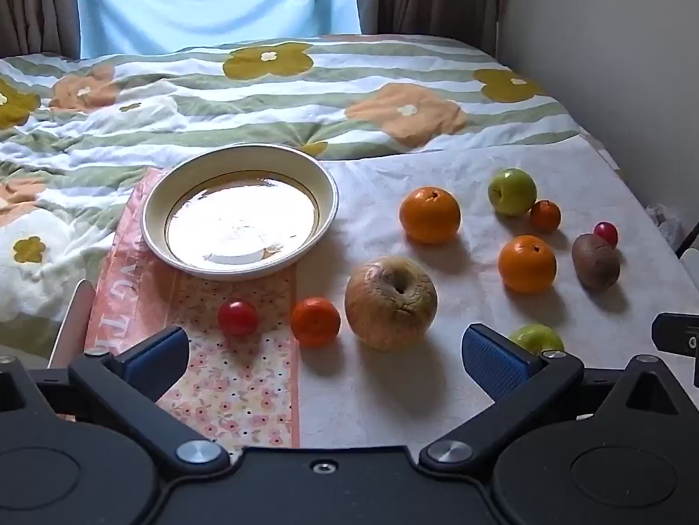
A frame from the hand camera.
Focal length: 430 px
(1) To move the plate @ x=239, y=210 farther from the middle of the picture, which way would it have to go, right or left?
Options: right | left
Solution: left
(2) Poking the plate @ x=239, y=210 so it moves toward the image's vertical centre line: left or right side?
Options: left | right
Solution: left
